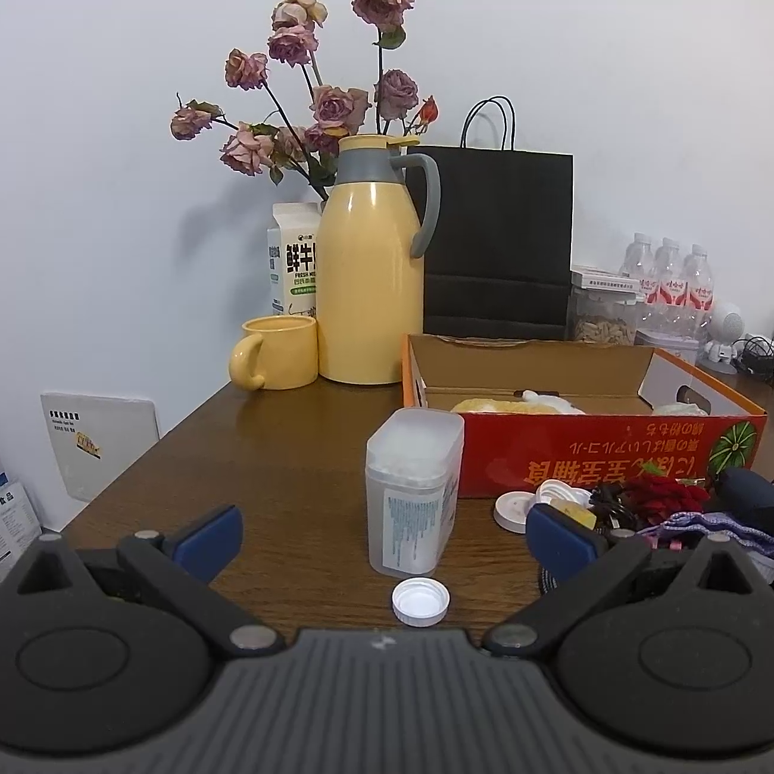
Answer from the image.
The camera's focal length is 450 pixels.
Query: To put a marker next to the small white cap seen at (418, 600) on the side nearest the yellow mug, should it go on the right or left of the small white cap seen at (418, 600) in the photo?
Result: Left.
Query: Numbering them 1 and 2 from the right in this photo, which gets number 1, the yellow mug or the small white cap seen at (418, 600)?
Result: The small white cap.
Query: If this photo were flipped left-to-right, on which side would the red cardboard box seen at (511, 452) appear, right or left?
Result: Left.
